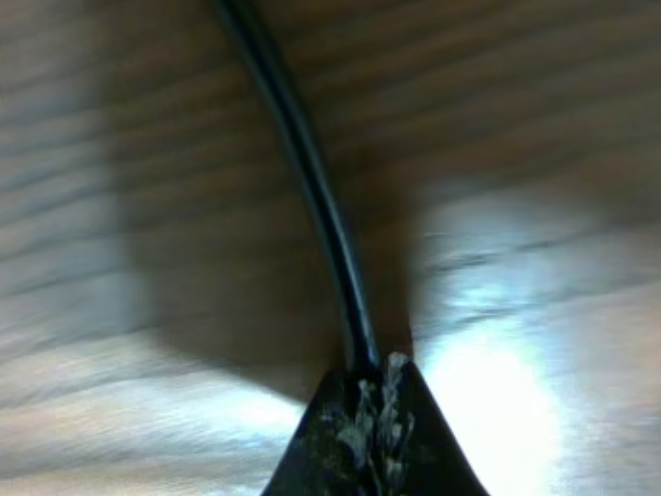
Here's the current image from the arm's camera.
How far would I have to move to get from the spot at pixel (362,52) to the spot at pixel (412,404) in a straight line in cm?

4.5

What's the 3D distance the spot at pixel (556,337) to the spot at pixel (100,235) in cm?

6.6

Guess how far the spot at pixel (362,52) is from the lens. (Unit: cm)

7.3

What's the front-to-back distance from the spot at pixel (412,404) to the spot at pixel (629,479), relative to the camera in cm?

2.0

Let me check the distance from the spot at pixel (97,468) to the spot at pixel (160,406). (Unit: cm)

1.7

